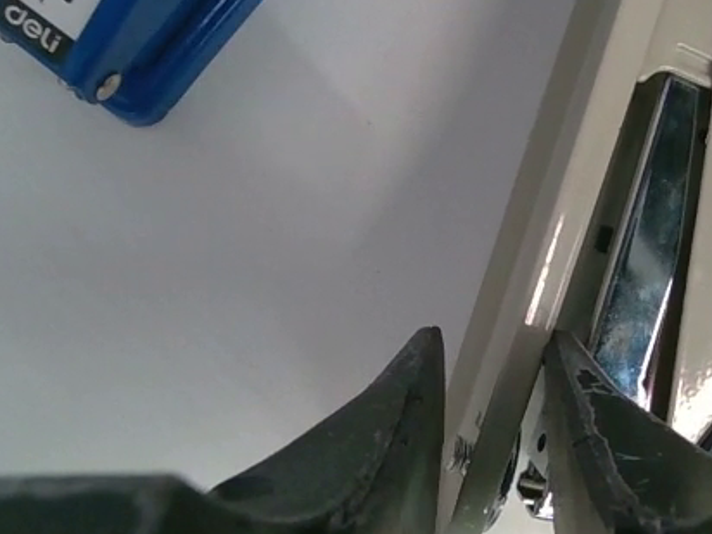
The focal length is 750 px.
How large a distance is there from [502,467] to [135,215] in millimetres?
92

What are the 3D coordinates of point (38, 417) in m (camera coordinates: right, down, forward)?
(-0.065, 0.032, 0.173)

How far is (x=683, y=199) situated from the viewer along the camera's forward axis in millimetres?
135

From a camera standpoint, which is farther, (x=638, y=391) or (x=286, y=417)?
(x=286, y=417)

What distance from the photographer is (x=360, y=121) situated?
0.536ft

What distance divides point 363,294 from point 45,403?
0.230 ft

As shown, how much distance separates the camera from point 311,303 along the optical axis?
0.168 metres

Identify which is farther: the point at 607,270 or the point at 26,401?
the point at 26,401

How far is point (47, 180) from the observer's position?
16.7 cm

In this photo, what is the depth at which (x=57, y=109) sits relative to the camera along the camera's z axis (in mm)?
165

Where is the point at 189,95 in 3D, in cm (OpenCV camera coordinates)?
(-3.3, -3.6, 16.4)

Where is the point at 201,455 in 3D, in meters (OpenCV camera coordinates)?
(-0.032, 0.041, 0.173)

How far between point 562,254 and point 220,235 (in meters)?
0.075

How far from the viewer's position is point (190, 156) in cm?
16.6

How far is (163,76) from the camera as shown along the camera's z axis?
6.18 inches

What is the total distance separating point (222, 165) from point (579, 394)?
9.6 cm

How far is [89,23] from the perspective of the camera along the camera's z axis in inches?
5.10

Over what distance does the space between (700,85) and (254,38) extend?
0.302 feet

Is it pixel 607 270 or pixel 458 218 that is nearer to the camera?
pixel 607 270

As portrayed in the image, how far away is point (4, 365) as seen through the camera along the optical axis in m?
0.172

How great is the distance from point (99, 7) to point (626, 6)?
0.089 metres
